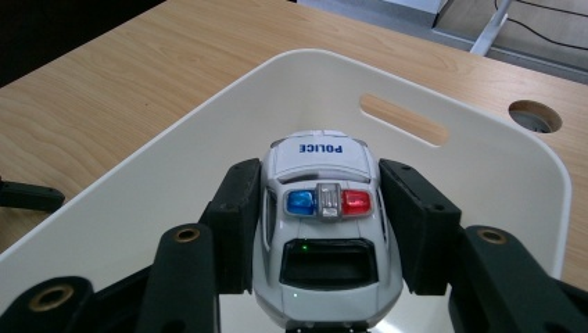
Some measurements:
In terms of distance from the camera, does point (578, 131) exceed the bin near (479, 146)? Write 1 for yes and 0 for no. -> 1
